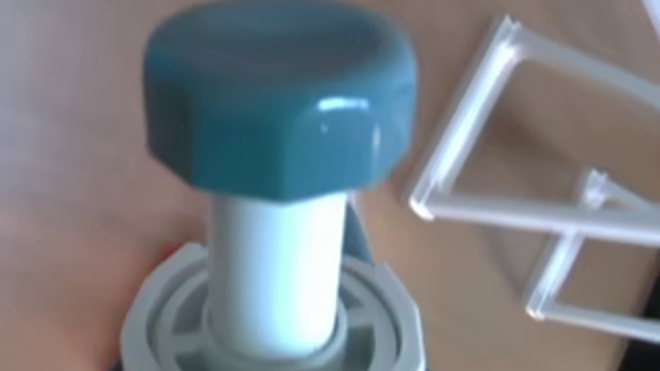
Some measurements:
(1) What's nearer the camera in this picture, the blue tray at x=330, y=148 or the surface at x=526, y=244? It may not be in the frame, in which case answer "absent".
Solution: absent
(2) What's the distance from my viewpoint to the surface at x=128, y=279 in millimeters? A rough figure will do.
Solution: Approximately 367 mm
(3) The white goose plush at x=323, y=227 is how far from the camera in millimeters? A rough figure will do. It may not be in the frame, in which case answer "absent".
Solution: absent
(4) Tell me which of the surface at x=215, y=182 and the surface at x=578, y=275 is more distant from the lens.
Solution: The surface at x=578, y=275
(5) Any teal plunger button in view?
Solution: Yep
